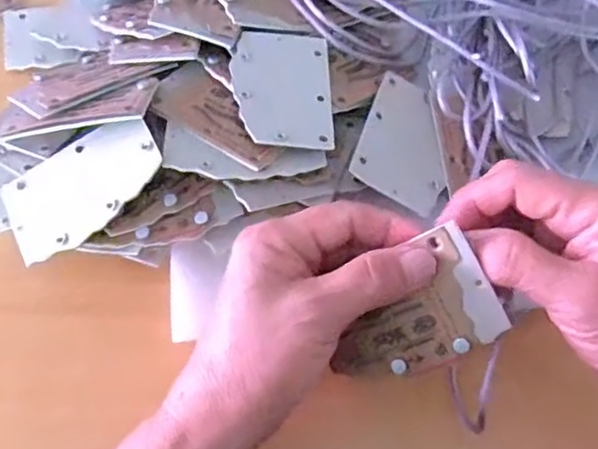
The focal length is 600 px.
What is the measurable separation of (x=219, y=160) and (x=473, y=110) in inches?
6.22

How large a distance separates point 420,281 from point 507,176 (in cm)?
5.7

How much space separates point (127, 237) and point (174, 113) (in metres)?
0.07

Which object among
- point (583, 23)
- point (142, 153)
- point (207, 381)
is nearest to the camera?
point (207, 381)

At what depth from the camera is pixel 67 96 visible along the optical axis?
1.060 feet

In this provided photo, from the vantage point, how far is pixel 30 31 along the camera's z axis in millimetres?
389

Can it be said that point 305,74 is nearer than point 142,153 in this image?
No

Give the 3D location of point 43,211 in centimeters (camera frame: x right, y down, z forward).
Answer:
(-13.0, -0.7, 30.6)

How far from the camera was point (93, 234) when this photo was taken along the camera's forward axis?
0.977 feet

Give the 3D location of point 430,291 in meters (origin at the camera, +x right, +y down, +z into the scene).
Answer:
(0.056, 0.029, 0.258)

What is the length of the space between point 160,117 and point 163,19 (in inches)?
2.70

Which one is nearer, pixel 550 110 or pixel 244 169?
pixel 244 169

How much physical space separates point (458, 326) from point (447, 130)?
14.3 cm

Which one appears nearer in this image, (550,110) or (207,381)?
(207,381)

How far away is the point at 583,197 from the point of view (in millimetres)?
242

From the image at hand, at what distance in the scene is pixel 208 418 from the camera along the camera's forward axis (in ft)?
0.76

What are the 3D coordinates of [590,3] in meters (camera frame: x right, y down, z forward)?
(0.190, -0.144, 0.390)

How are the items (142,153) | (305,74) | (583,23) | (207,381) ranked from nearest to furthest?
1. (207,381)
2. (142,153)
3. (305,74)
4. (583,23)

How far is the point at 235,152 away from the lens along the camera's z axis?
310 millimetres

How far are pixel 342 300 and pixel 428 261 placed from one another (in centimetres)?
4.2

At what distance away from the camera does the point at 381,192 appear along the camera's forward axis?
326mm

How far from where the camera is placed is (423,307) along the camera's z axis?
0.854ft

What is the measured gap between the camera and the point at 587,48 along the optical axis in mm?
385
